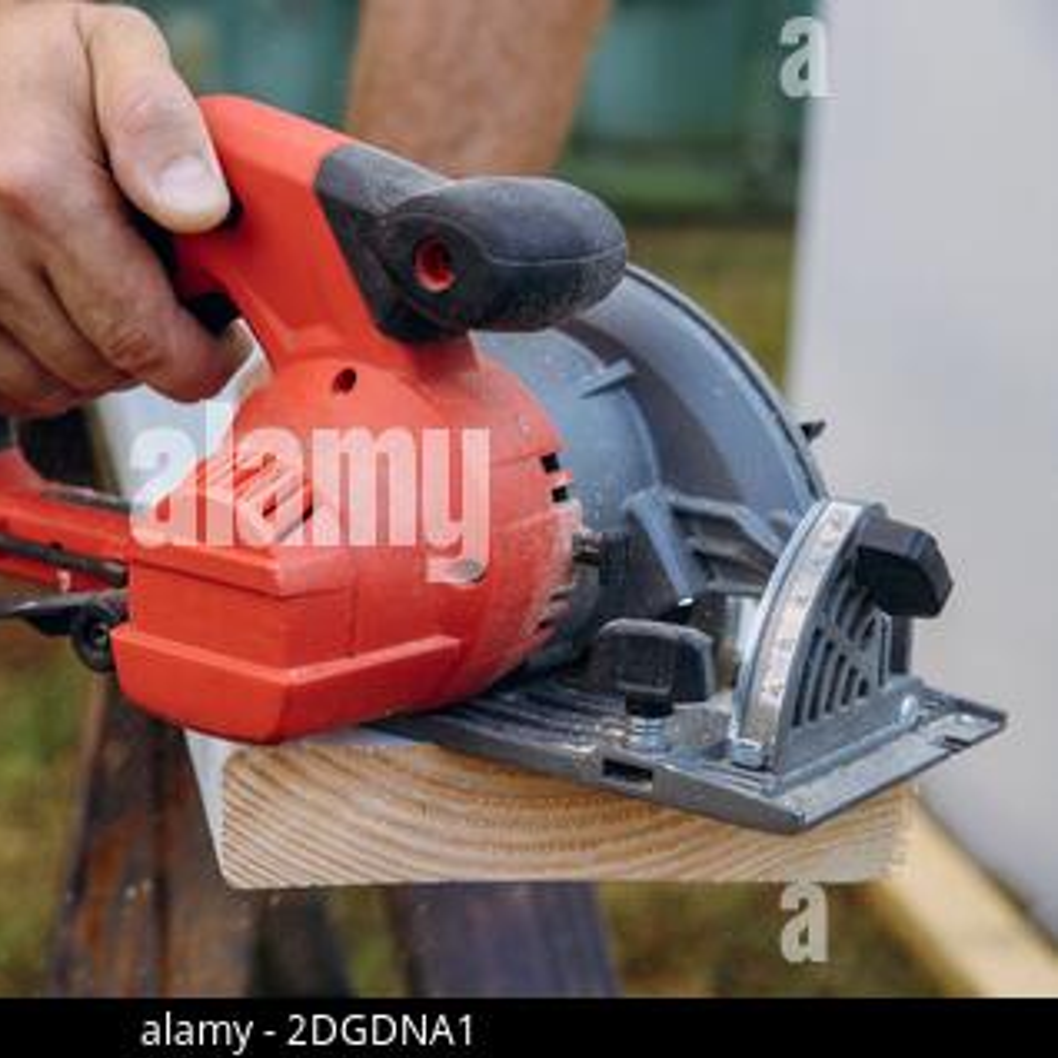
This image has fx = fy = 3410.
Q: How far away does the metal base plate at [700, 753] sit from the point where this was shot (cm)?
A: 77.9 cm.
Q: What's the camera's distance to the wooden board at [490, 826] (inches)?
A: 32.5 in.
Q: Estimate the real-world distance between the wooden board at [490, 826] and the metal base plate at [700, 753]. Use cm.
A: 6.8 cm.
